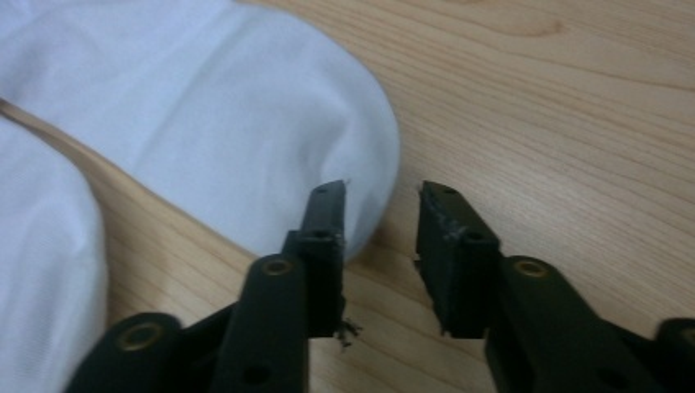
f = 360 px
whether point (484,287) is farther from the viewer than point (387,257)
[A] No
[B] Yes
A

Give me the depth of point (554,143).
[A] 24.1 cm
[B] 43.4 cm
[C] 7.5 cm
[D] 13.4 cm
D

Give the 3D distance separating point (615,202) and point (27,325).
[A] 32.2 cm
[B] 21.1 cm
B

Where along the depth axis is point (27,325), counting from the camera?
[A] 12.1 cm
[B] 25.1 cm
A

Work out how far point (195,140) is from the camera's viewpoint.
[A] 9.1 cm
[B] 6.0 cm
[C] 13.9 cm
C

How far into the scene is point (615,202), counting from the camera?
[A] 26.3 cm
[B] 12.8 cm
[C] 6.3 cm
B

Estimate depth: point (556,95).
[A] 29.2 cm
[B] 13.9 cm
B

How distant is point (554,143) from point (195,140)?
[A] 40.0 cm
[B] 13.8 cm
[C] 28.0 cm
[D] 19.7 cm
B

